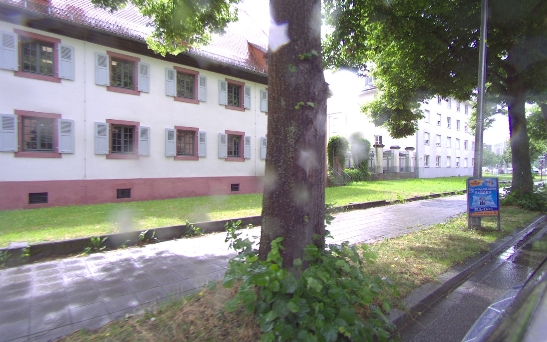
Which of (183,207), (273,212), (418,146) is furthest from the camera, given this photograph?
(418,146)

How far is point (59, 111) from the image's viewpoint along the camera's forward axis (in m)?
11.7

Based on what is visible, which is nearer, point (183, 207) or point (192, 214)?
point (192, 214)

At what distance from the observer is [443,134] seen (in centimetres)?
3796

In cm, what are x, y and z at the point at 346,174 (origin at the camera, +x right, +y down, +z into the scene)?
(642, 53, 2380)

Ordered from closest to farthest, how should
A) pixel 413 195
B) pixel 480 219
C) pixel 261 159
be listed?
pixel 480 219 < pixel 413 195 < pixel 261 159

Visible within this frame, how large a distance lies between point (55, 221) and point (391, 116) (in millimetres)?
14245

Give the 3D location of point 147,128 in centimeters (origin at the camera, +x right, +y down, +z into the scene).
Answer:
(-597, -182, 1377)

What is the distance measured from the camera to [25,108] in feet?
36.0

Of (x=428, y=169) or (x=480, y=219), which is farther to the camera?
(x=428, y=169)

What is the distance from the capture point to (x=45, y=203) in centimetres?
1129

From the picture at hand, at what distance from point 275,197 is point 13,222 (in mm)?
9064

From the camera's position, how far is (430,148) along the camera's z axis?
116 ft

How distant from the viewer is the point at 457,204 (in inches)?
437

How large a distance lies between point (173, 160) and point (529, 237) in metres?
15.1

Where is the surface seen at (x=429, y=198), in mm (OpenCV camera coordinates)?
(7288, 1362, 12896)

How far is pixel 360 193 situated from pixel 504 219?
7.19 m

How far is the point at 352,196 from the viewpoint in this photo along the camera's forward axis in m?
13.3

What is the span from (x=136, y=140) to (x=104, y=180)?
2.29 meters

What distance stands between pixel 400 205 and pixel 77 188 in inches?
515

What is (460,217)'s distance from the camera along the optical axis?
8030 millimetres

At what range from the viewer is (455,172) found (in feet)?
135

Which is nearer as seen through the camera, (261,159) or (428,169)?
(261,159)
